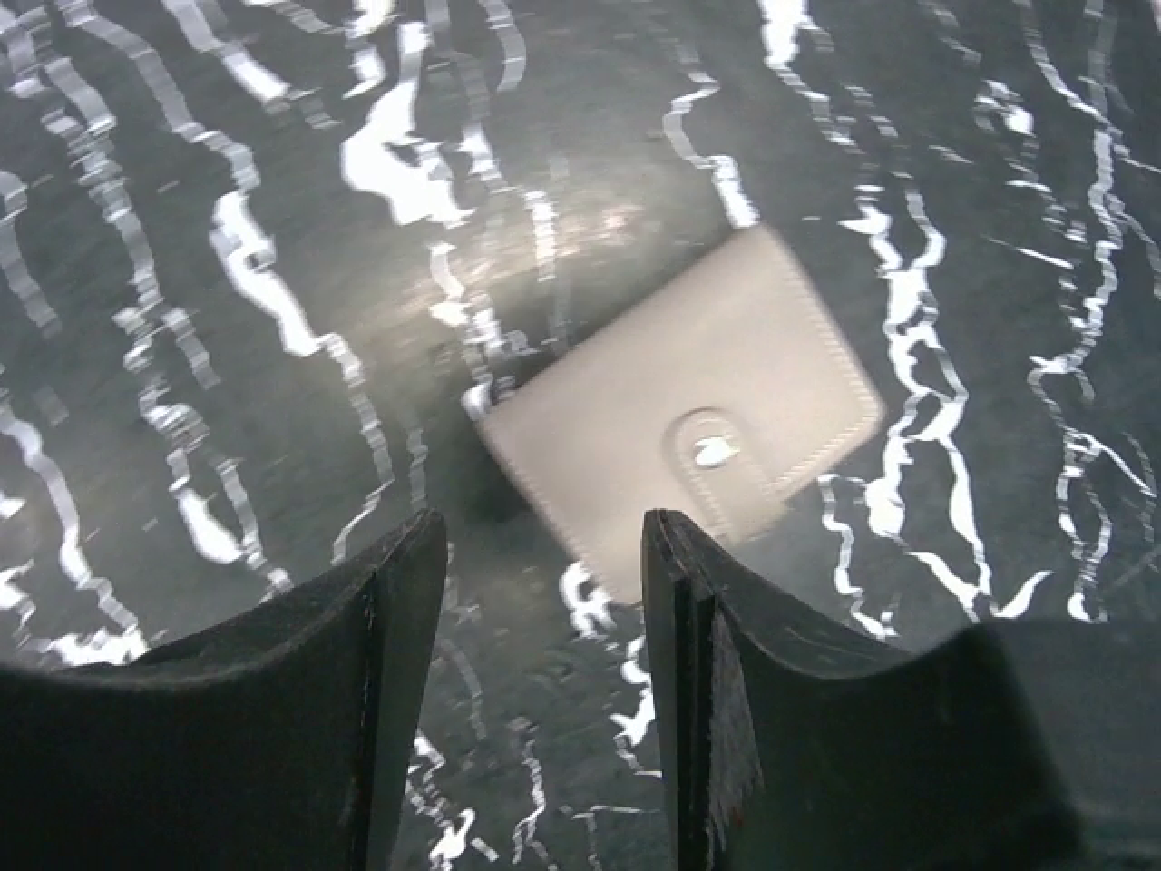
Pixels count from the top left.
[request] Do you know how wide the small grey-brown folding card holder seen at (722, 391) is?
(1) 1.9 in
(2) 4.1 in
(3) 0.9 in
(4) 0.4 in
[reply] (2) 4.1 in
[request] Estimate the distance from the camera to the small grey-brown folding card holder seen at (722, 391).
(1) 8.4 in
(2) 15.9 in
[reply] (1) 8.4 in
